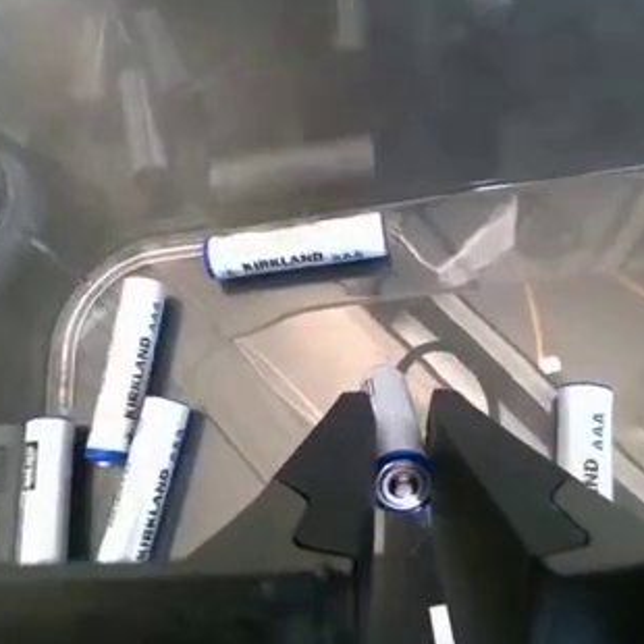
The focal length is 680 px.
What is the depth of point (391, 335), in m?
0.16
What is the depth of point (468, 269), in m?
0.16
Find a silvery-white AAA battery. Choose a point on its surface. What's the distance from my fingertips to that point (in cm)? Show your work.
Where the fingertips would meet: at (399, 438), depth ~ 10.9 cm
Silvery-white AAA battery: at (140, 310), depth ~ 16.3 cm
Ahead = object depth - fingertip depth = 16.3 - 10.9 = 5.4 cm
Right of the fingertips ~ -5.7 cm
Down from the fingertips ~ -2.1 cm
Straight-line distance = sqrt(ahead**2 + right**2 + down**2) = sqrt(5.4**2 + (-5.7)**2 + (-2.1)**2) = 8.1 cm
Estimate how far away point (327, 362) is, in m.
0.16
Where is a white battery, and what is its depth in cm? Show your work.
Position in the image: (582, 406)
Edges: (557, 440), (611, 440)
Size in the image = 611 - 557 = 54 px
True size ~ 1.1 cm
Distance from the camera = focal length * true size / size in the image = 680 * 1.1 / 54 = 13.9 cm
